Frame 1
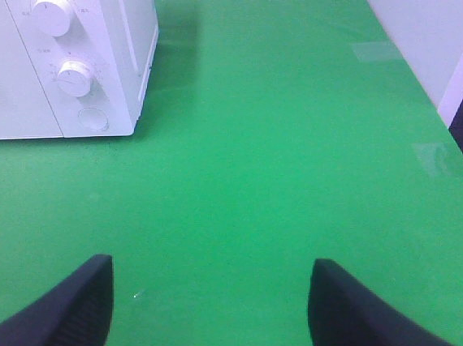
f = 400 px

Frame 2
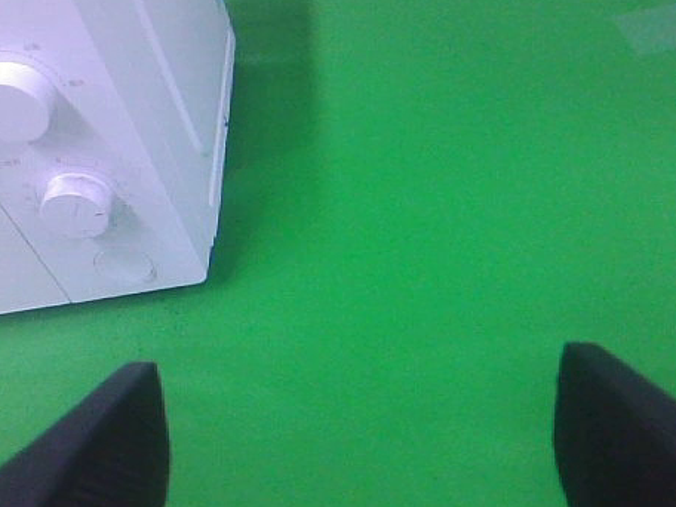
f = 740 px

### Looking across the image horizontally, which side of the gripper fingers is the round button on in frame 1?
left

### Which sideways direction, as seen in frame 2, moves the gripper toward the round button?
left

